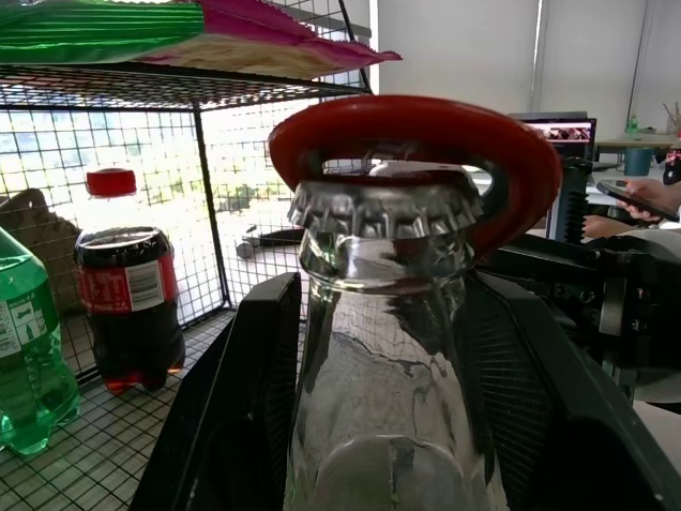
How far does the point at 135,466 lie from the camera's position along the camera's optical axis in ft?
0.802

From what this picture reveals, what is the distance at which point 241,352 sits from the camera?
71mm

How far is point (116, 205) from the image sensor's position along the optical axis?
0.279 m

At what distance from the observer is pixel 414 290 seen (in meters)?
0.080

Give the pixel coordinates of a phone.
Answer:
(641,197)

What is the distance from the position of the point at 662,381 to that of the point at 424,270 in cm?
13.0

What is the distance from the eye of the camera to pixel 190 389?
0.219 feet

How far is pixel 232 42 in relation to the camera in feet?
0.582

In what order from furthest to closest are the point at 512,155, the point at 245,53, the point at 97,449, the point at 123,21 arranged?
the point at 97,449, the point at 245,53, the point at 123,21, the point at 512,155

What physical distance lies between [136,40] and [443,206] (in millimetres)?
123

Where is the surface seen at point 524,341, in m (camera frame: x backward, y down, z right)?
(-0.068, 0.014, 0.030)

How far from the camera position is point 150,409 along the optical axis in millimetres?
295

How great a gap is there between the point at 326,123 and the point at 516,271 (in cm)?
9.9

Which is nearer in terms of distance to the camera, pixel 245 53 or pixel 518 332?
pixel 518 332

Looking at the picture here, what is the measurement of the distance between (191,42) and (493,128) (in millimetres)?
142

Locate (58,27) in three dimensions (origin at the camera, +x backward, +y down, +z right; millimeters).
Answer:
(-121, -66, -81)

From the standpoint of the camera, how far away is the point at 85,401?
0.999ft

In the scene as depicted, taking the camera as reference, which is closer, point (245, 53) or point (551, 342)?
point (551, 342)
